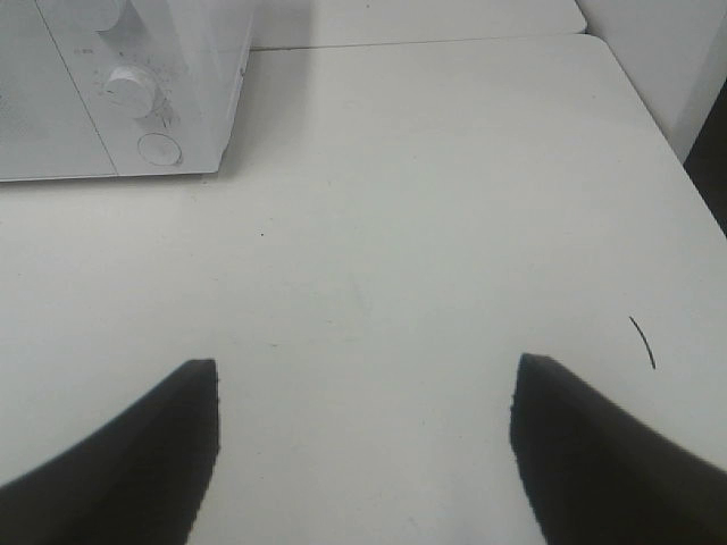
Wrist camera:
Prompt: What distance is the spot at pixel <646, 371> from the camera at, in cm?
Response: 39.0 centimeters

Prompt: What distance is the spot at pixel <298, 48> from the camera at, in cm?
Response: 68.6 centimeters

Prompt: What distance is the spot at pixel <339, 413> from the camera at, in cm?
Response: 37.9 centimeters

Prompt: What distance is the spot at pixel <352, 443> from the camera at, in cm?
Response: 36.5 centimeters

